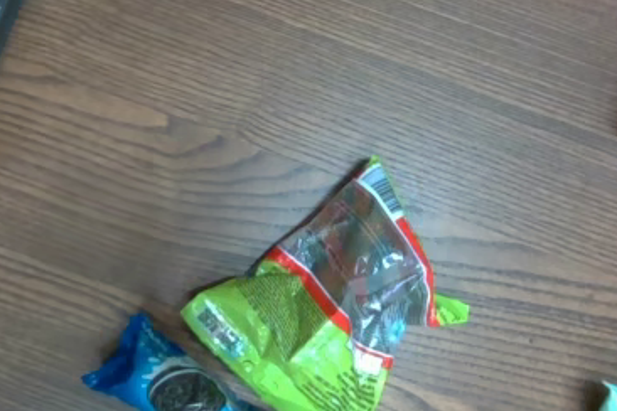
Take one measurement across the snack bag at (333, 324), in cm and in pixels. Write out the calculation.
Real size ≈ 13.9 cm
Edges: (253, 388), (424, 253)
Size in the image = √((424 − 253)² + (388 − 253)²) = 218 px
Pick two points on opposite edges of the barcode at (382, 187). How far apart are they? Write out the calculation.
Real size ≈ 3.3 cm
Edges: (367, 170), (402, 209)
Size in the image = √((402 − 367)² + (209 − 170)²) = 52 px
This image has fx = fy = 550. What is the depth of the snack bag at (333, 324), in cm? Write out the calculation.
Depth = focal length × real size ÷ size in the image = 550 × 13.9 ÷ 218 = 35.1 cm
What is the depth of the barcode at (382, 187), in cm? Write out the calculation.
Depth = focal length × real size ÷ size in the image = 550 × 3.3 ÷ 52 = 34.9 cm
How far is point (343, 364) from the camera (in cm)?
33.8
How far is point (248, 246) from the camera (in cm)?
37.8
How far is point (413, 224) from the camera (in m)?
0.383
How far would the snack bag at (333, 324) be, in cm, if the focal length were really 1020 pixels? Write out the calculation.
Depth = focal length × real size ÷ size in the image = 1020 × 13.9 ÷ 218 = 65.0 cm
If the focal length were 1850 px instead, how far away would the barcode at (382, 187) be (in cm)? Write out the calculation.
Depth = focal length × real size ÷ size in the image = 1850 × 3.3 ÷ 52 = 117.4 cm
